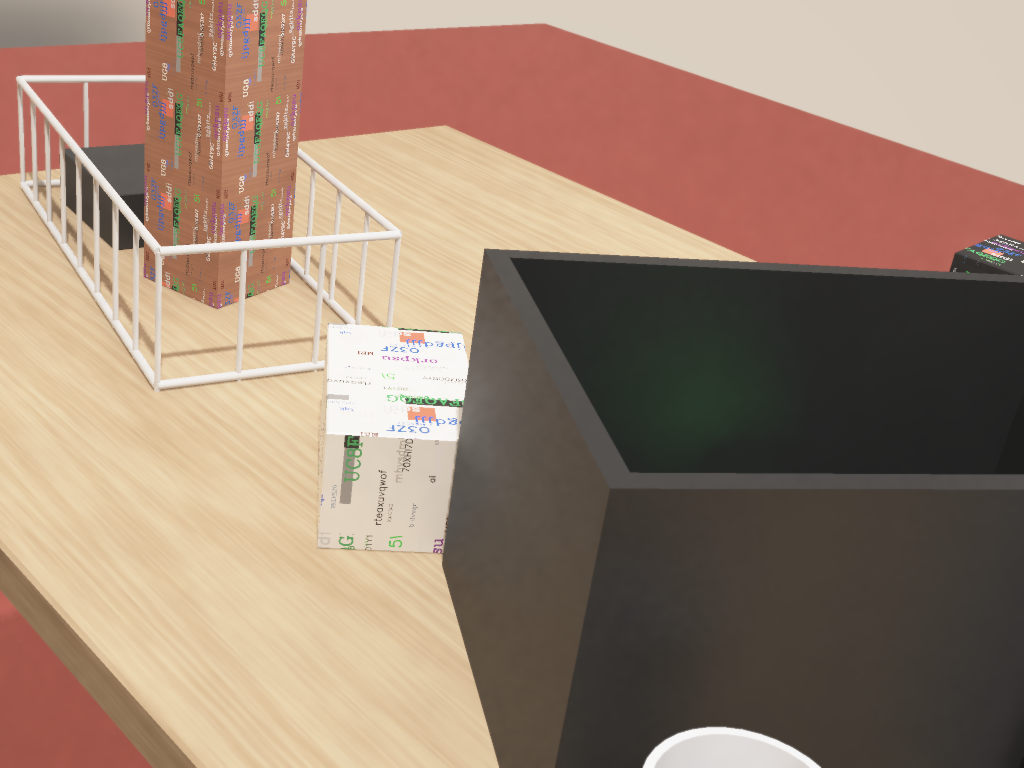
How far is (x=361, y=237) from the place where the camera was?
78.3 centimetres

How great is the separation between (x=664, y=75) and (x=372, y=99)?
1.700 metres

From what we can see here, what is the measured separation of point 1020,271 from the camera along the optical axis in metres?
0.676

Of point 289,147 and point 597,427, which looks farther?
point 289,147

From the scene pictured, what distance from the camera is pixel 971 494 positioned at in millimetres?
427

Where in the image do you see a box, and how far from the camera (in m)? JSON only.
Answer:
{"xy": [389, 437], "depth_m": 0.615}

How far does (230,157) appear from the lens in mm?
833

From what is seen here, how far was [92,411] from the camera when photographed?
73.0cm

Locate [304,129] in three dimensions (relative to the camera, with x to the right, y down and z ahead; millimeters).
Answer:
(-717, -879, 4419)

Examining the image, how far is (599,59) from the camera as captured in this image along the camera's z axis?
611.5 centimetres

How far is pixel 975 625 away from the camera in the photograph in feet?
1.497

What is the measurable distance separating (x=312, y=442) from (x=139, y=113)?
153.05 inches

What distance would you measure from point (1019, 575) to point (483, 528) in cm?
21.8

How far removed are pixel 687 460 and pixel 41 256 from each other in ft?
1.723

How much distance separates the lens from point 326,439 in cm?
61.1

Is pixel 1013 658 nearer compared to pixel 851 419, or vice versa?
pixel 1013 658

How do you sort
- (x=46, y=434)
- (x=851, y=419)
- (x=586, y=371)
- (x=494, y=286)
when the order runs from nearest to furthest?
1. (x=494, y=286)
2. (x=586, y=371)
3. (x=851, y=419)
4. (x=46, y=434)

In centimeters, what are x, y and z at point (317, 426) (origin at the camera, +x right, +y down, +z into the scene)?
(-11.4, 2.5, 75.0)
